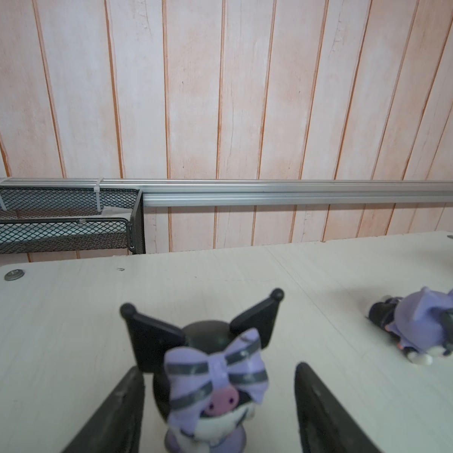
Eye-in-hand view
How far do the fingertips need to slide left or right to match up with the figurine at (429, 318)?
right by 4.2 inches
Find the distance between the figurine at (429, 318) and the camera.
5.1 inches
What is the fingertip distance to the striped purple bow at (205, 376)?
1.1 inches
